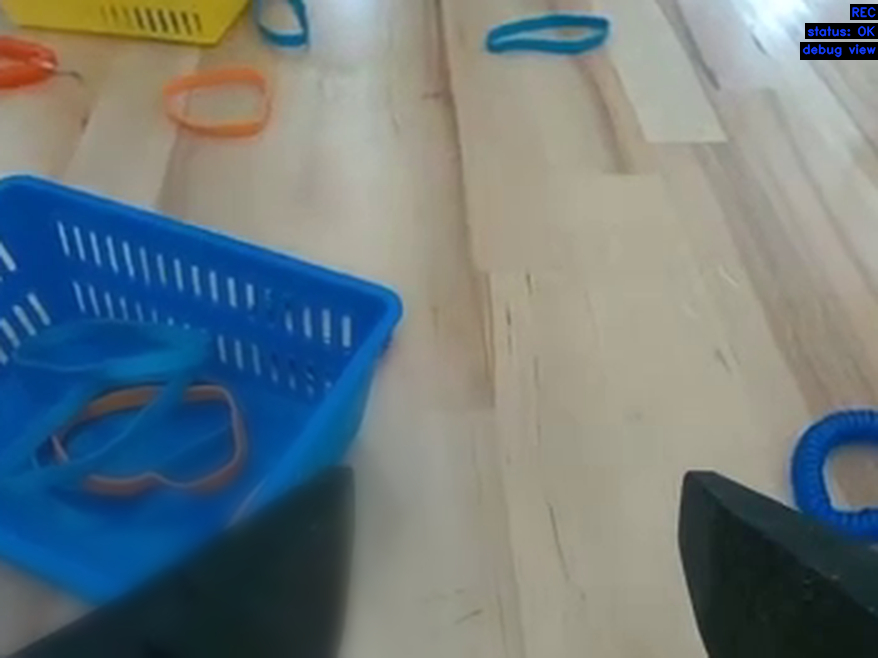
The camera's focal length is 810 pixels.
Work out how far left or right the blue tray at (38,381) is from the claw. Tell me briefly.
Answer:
Approximately 157 millimetres left.
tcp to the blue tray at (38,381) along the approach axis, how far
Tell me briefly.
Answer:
Approx. 165 millimetres.
